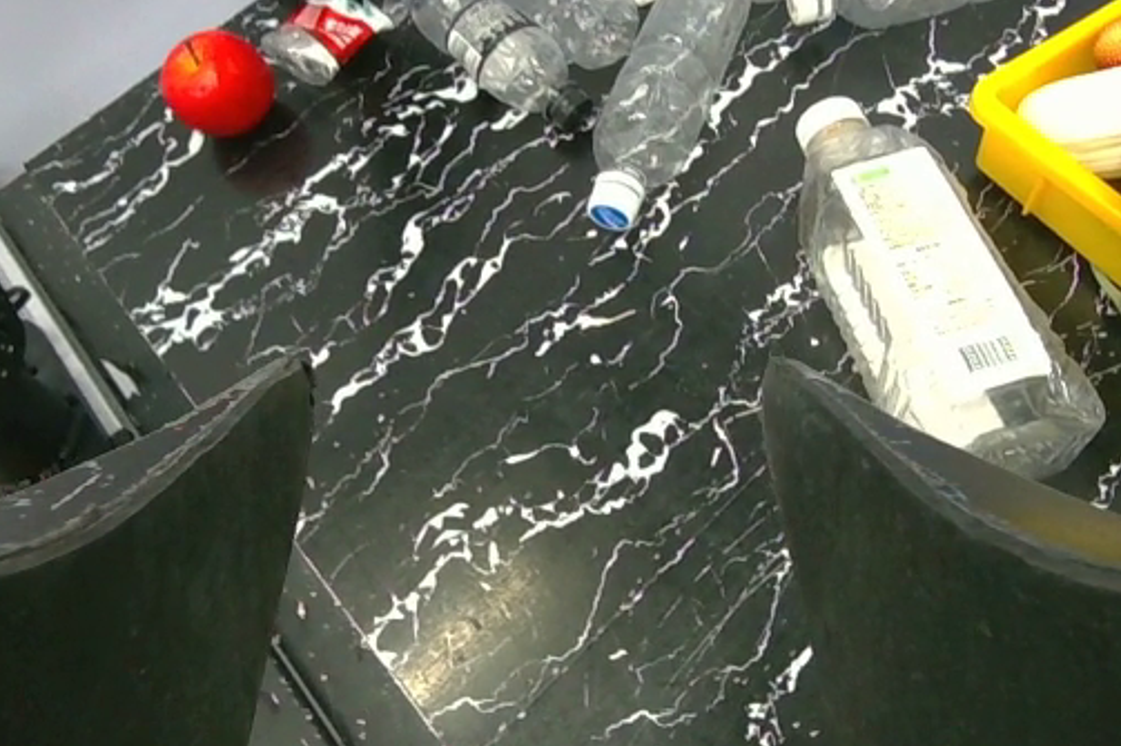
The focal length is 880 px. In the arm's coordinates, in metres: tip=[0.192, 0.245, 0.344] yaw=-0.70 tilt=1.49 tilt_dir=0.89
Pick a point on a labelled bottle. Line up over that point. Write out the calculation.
Labelled bottle: at (954, 350)
Going straight down, the gripper lands at: (686, 708)
Gap right in the picture ~ 0.141 m
Gap up in the picture ~ 0.129 m
Picture right, in the arm's axes = (cos(yaw), sin(yaw)) = (cos(-0.70), sin(-0.70)) = (0.765, -0.644)
Picture up, in the arm's axes = (-sin(yaw), cos(yaw)) = (0.644, 0.765)
Move = gap right * picture right + gap up * picture up = 0.141 * (0.765, -0.644) + 0.129 * (0.644, 0.765) = (0.191, 0.008) m
Target = tip + move = (0.192, 0.245) + (0.191, 0.008) = (0.383, 0.253) m
Distance to move = sqrt(0.191**2 + 0.008**2) = 0.191 m
Lined up to begin with (within 0.02 m)? 0.191 >= 0.02, so no
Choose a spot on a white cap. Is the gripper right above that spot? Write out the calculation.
White cap: at (618, 194)
Going straight down, the gripper lands at: (686, 708)
Gap right in the picture ~ -0.011 m
Gap up in the picture ~ 0.272 m
Picture right, in the arm's axes = (cos(yaw), sin(yaw)) = (cos(-0.70), sin(-0.70)) = (0.765, -0.644)
Picture up, in the arm's axes = (-sin(yaw), cos(yaw)) = (0.644, 0.765)
Move = gap right * picture right + gap up * picture up = -0.011 * (0.765, -0.644) + 0.272 * (0.644, 0.765) = (0.167, 0.215) m
Target = tip + move = (0.192, 0.245) + (0.167, 0.215) = (0.359, 0.460) m
Distance to move = sqrt(0.167**2 + 0.215**2) = 0.272 m
Lined up (within 0.02 m)? 0.272 >= 0.02, so no
